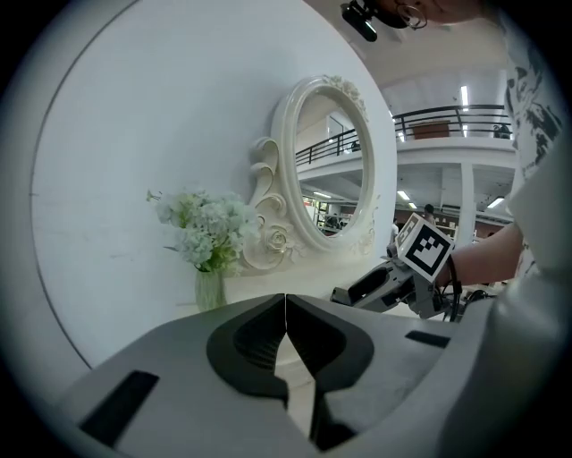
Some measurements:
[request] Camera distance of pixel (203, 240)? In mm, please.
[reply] 139
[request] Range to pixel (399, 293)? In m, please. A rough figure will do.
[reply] 0.16
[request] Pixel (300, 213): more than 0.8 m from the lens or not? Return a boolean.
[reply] false
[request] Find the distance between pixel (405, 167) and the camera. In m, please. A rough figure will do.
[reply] 2.27
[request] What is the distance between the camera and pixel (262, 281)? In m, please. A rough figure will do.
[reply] 0.31
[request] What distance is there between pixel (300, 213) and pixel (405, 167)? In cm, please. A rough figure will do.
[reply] 352
